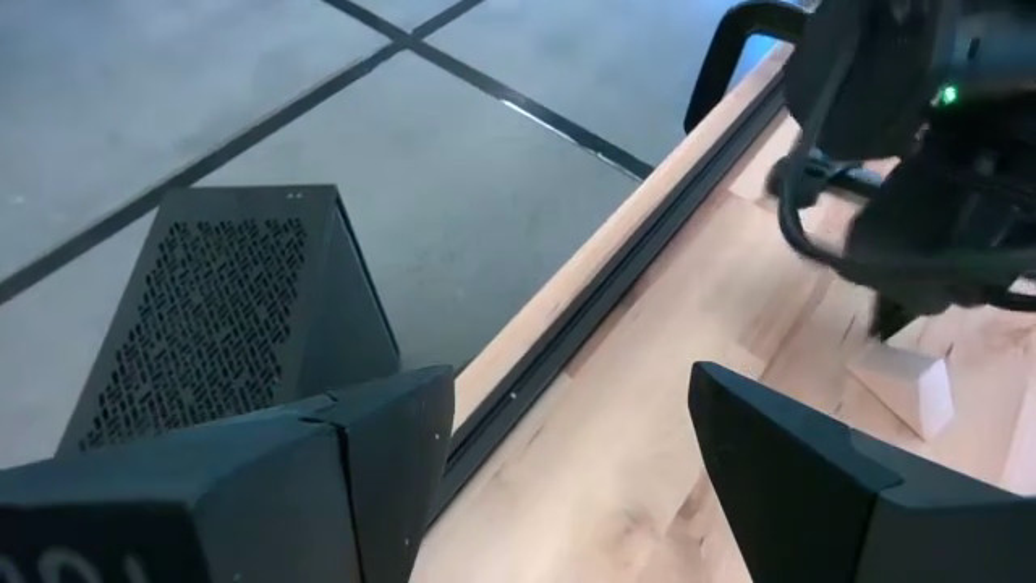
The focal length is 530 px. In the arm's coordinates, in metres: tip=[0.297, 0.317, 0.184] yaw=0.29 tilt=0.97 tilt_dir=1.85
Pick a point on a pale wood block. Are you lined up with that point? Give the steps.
Pale wood block: pixel (910, 386)
Spot straight below the gripper: (539, 554)
Gap right in the picture ≈ 0.228 m
Gap up in the picture ≈ 0.094 m
Picture right, in the arm's axes = (cos(yaw), sin(yaw)) = (cos(0.29), sin(0.29)) = (0.958, 0.286)
Picture up, in the arm's axes = (-sin(yaw), cos(yaw)) = (-0.286, 0.958)
Move = gap right × picture right + gap up × picture up = 0.228 × (0.958, 0.286) + 0.094 × (-0.286, 0.958) = (0.192, 0.155) m
Target = tip + move = (0.297, 0.317) + (0.192, 0.155) = (0.489, 0.472) m
Distance to move = √(0.192² + 0.155²) = 0.247 m
Lined up (within 0.02 m)? 0.247 ≥ 0.02, so no
